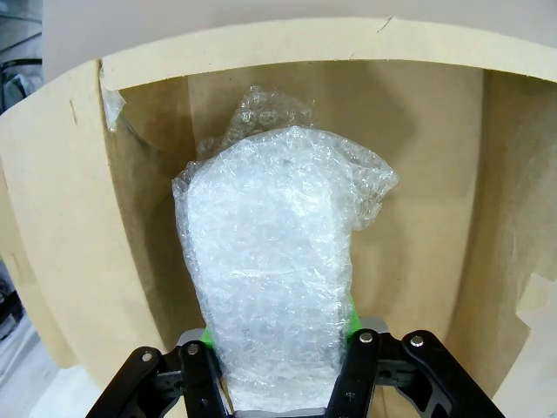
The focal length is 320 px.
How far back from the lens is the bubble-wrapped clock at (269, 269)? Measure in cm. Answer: 9.6 cm or so.
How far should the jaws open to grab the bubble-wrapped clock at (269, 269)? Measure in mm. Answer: Around 58 mm across.
